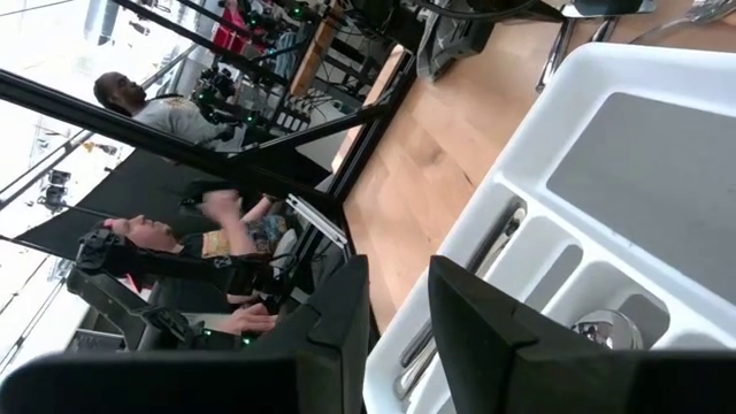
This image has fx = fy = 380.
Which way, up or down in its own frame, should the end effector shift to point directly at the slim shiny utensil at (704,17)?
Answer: It's up in the gripper's frame.
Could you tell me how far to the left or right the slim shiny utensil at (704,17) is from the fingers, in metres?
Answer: 0.229 m right, more or less.
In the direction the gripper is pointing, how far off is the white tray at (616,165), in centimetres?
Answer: Close to 18.3 cm.
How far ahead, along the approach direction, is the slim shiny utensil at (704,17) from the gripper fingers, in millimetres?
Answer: 197 mm forward.
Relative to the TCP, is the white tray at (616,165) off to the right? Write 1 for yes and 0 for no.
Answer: 1
